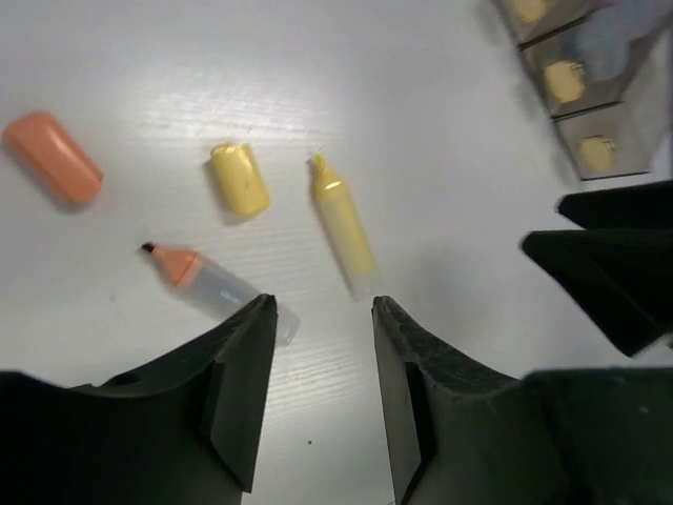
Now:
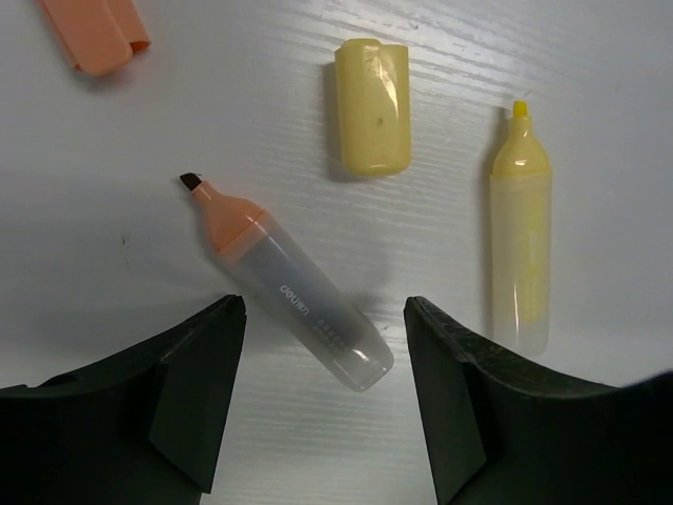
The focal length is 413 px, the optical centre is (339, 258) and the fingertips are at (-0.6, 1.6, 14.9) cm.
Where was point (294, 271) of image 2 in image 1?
[226, 282]
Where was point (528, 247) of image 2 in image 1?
[350, 230]
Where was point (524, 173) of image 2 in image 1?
[332, 190]
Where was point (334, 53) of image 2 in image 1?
[210, 155]
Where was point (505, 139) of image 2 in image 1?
[316, 176]
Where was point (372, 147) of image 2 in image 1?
[248, 199]
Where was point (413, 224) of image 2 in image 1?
[284, 237]
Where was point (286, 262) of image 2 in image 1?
[219, 278]
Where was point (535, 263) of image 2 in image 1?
[357, 237]
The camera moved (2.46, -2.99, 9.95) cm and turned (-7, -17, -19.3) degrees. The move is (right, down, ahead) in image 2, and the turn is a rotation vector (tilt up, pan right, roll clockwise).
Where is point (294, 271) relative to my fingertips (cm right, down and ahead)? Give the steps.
Match in image 1: (226, 282)
Lens distortion: small
Corrected for the turn = (226, 282) rotated by (7, 17, 19.3) degrees = (356, 215)
Parallax in x = 356 - 294 = 62 px
Pixels from centre = 356 - 339 = 17 px
Depth = (focal length · move right - pixels from centre · move ahead) / parallax = (413 · 2.46 - 17 · 9.95) / 62 = (1015.98 - 169.15) / 62 = 846.83 / 62 = 13.7 cm
Right of the camera = (x - centre x) · depth / focal length = (294 - 339) · 13.7 / 413 = -1.5 cm
Down from the camera = (y - centre y) · depth / focal length = (271 - 258) · 13.7 / 413 = 0.4 cm
Offset = (right, down, depth) - fingertips = (-1.5, 0.4, 13.7) - (-0.6, 1.6, 14.9) = (-0.9, -1.2, -1.2) cm
If I closed now, would that point be between the fingertips? maybe
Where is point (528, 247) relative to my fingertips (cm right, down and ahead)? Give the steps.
Match in image 1: (350, 230)
Lens distortion: small
Corrected for the turn = (350, 230) rotated by (7, 17, 19.3) degrees = (495, 203)
Parallax in y = 203 - 247 = -44 px
Pixels from centre = 203 - 258 = -55 px
Depth = (focal length · move down - pixels from centre · move ahead) / parallax = (413 · (-2.99) - (-55) · 9.95) / (-44) = (-1234.87 - (-547.25)) / (-44) = -687.62 / (-44) = 15.6 cm
Right of the camera = (x - centre x) · depth / focal length = (528 - 339) · 15.6 / 413 = 7.1 cm
Down from the camera = (y - centre y) · depth / focal length = (247 - 258) · 15.6 / 413 = -0.4 cm
Offset = (right, down, depth) - fingertips = (7.1, -0.4, 15.6) - (-0.6, 1.6, 14.9) = (7.7, -2.0, 0.7) cm
If I closed now, would that point be between the fingertips? no
